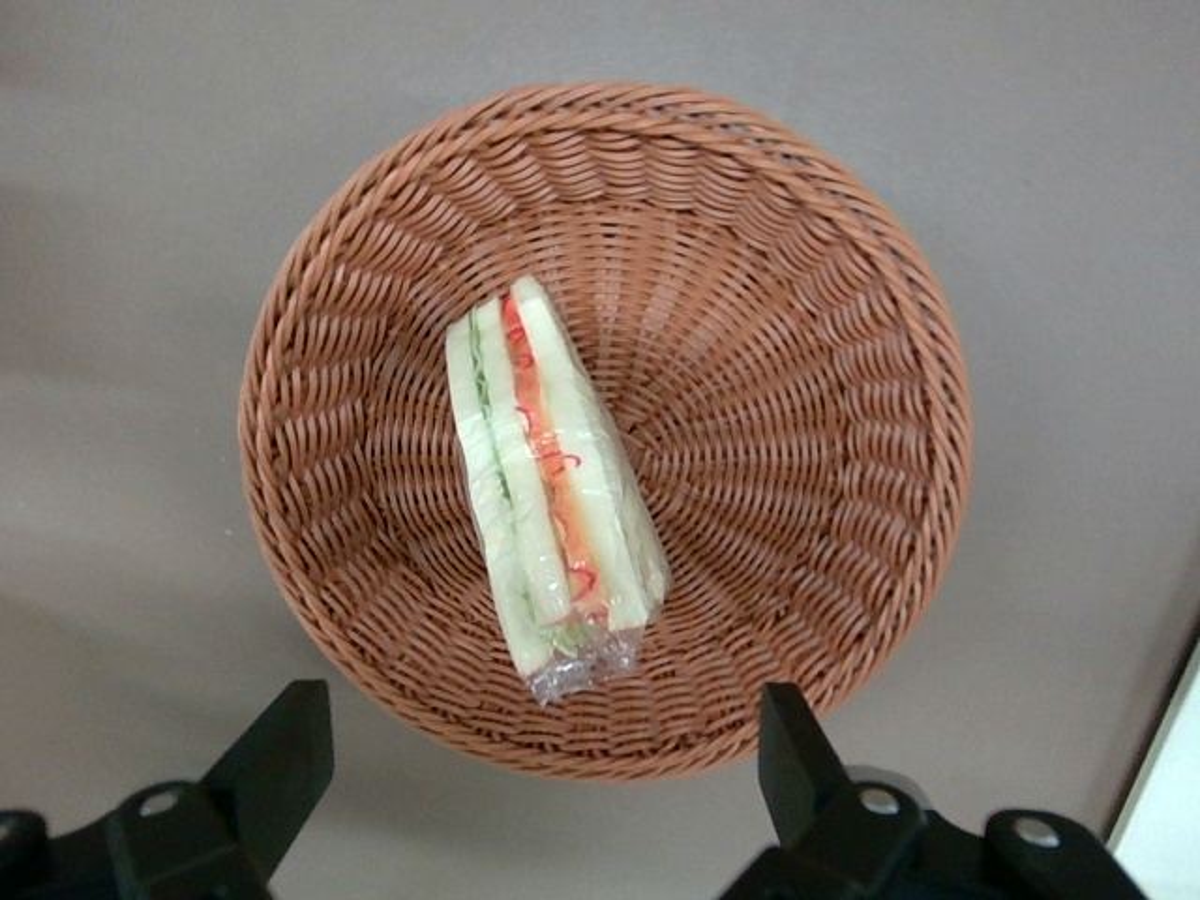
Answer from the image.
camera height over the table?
~0.334 m
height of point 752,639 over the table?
~0.023 m
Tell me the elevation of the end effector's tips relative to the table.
~0.193 m
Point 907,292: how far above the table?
~0.062 m
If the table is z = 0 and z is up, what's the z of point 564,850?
~0.000 m
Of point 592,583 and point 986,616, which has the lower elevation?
point 986,616
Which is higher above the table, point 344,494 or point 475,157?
point 475,157
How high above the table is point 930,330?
~0.059 m
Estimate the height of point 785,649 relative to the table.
~0.036 m
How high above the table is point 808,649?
~0.042 m
